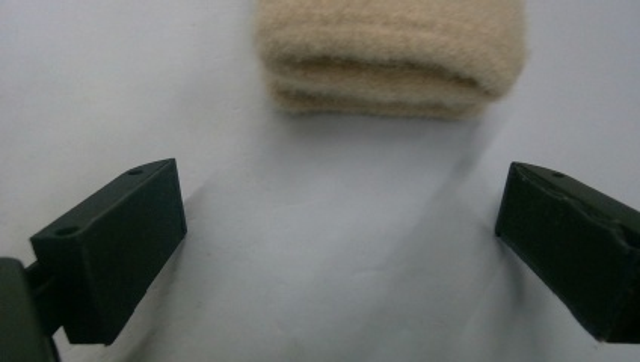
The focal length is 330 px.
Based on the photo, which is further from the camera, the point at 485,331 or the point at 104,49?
the point at 104,49

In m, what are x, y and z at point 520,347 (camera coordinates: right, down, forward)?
(0.053, 0.044, 0.085)

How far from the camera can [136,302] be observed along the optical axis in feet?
0.221

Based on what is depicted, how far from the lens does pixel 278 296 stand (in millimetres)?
88

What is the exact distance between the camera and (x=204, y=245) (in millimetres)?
93

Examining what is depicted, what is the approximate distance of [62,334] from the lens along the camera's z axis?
7.4cm

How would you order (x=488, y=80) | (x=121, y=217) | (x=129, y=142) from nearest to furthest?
(x=121, y=217) → (x=488, y=80) → (x=129, y=142)

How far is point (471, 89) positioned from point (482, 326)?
64 millimetres

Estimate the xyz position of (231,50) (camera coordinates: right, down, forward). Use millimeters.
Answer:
(-32, -48, 121)

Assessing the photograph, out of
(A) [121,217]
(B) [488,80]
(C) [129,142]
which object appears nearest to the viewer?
(A) [121,217]

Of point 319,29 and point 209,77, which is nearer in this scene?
point 319,29

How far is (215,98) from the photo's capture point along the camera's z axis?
0.113m

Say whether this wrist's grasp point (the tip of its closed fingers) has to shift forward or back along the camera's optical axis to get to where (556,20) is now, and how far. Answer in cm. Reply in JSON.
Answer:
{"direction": "forward", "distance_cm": 2.1}

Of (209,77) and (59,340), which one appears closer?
(59,340)

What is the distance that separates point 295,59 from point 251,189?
0.132 feet

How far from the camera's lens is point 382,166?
0.343 feet

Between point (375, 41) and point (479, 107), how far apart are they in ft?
0.158

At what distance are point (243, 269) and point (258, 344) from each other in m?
0.020

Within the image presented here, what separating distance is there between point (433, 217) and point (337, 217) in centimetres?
2.9

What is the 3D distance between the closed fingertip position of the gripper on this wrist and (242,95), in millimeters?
52

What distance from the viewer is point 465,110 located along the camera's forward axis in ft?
0.348

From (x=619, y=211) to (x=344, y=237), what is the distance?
0.198 ft

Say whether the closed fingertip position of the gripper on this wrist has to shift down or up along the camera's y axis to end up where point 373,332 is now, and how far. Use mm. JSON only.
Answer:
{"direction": "down", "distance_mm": 33}

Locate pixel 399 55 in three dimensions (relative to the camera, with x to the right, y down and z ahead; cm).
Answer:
(2.0, -3.1, 8.0)

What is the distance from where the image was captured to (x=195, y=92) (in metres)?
0.113

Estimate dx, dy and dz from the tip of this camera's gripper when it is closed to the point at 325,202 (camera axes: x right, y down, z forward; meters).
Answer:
(-0.009, 0.000, -0.013)

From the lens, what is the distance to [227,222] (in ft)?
0.314
